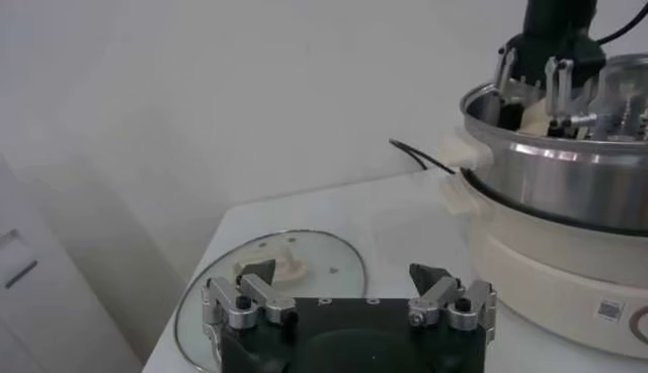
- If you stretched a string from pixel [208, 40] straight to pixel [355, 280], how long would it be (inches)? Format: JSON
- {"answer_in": 20.0}
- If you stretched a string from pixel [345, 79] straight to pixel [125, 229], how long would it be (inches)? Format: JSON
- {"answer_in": 25.0}
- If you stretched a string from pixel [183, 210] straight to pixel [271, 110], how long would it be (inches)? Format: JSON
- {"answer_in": 12.8}
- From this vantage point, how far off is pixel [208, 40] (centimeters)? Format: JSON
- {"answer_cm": 62.2}
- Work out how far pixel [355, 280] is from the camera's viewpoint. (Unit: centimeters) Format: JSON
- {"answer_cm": 48.0}
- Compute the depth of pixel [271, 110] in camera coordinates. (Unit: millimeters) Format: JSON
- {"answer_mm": 680}
